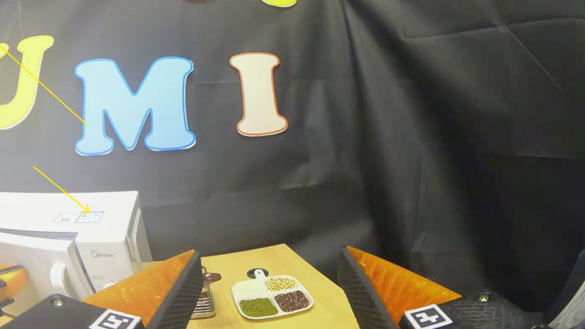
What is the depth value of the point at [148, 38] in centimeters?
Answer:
approx. 62.5 cm
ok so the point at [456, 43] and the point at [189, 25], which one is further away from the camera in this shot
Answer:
the point at [189, 25]
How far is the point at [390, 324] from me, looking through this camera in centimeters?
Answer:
approx. 7.6 cm
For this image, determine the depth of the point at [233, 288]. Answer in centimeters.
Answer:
approx. 53.0 cm
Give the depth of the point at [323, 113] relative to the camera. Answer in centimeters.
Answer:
approx. 89.3 cm
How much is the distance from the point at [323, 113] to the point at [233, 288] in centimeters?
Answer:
approx. 66.5 cm
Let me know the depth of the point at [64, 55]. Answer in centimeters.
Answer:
approx. 49.5 cm
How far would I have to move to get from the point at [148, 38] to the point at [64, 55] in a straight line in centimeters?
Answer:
approx. 26.9 cm
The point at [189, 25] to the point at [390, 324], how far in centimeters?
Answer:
approx. 88.9 cm
